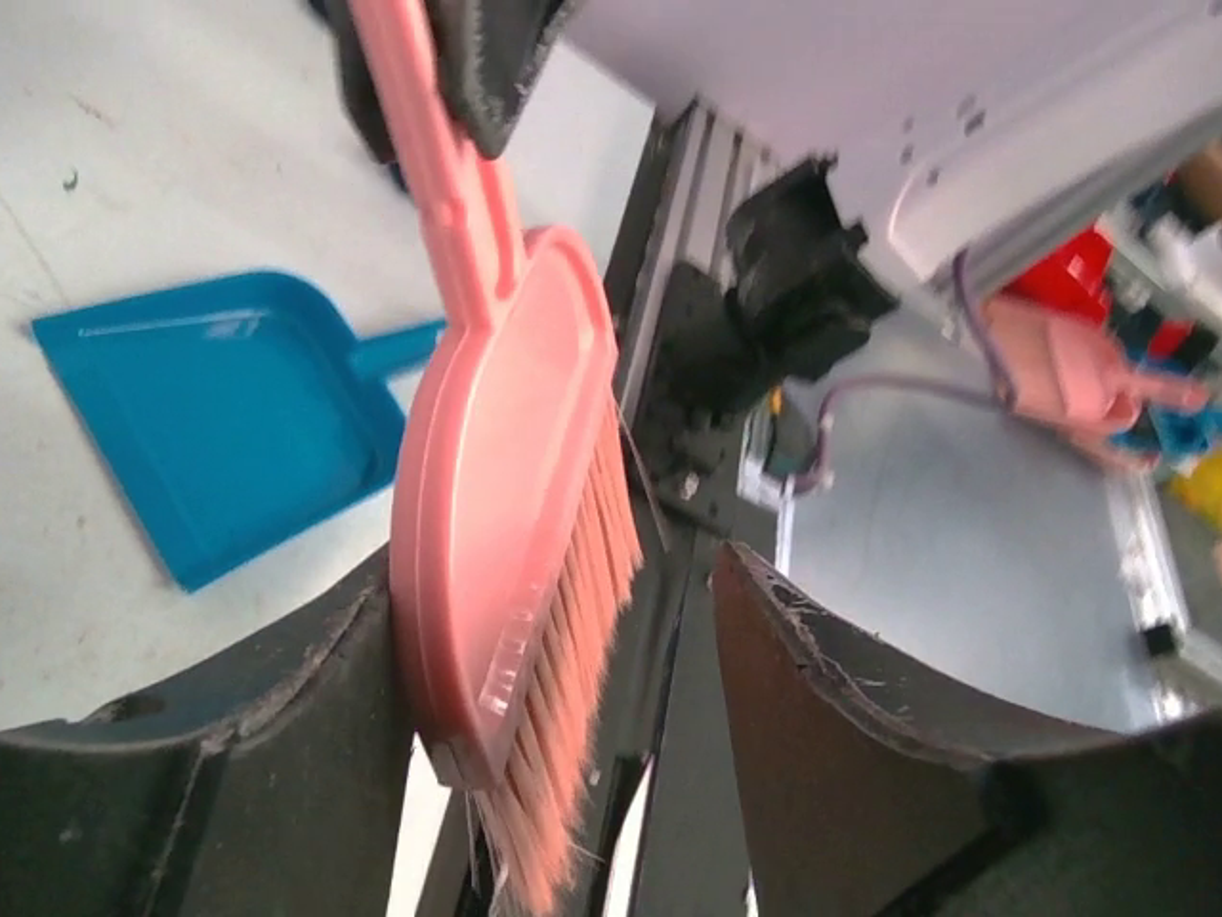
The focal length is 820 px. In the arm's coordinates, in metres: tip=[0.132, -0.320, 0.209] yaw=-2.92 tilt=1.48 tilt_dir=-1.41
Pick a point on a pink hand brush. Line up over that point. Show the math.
Pink hand brush: at (518, 558)
Where the gripper would land: (574, 562)
Gap right in the image ~ -0.016 m
Gap up in the image ~ -0.007 m
Image right, in the arm's axes = (cos(yaw), sin(yaw)) = (cos(-2.92), sin(-2.92)) = (-0.976, -0.220)
Image up, in the arm's axes = (-sin(yaw), cos(yaw)) = (0.220, -0.976)
Move = gap right * image right + gap up * image up = -0.016 * (-0.976, -0.220) + (-0.007) * (0.220, -0.976) = (0.014, 0.010) m
New position = tip + move = (0.132, -0.320) + (0.014, 0.010) = (0.146, -0.310) m
Length of the move = sqrt(0.014**2 + 0.010**2) = 0.017 m
Lined up before moving (within 0.02 m)? 0.017 < 0.02, so yes
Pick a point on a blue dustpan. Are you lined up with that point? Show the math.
Blue dustpan: at (220, 373)
Where the gripper would land: (574, 562)
Gap right in the image ~ -0.063 m
Gap up in the image ~ 0.160 m
Image right, in the arm's axes = (cos(yaw), sin(yaw)) = (cos(-2.92), sin(-2.92)) = (-0.976, -0.220)
Image up, in the arm's axes = (-sin(yaw), cos(yaw)) = (0.220, -0.976)
Move = gap right * image right + gap up * image up = -0.063 * (-0.976, -0.220) + 0.160 * (0.220, -0.976) = (0.097, -0.142) m
New position = tip + move = (0.132, -0.320) + (0.097, -0.142) = (0.229, -0.462) m
Length of the move = sqrt(0.097**2 + (-0.142)**2) = 0.172 m
Lined up (within 0.02 m)? 0.172 >= 0.02, so no
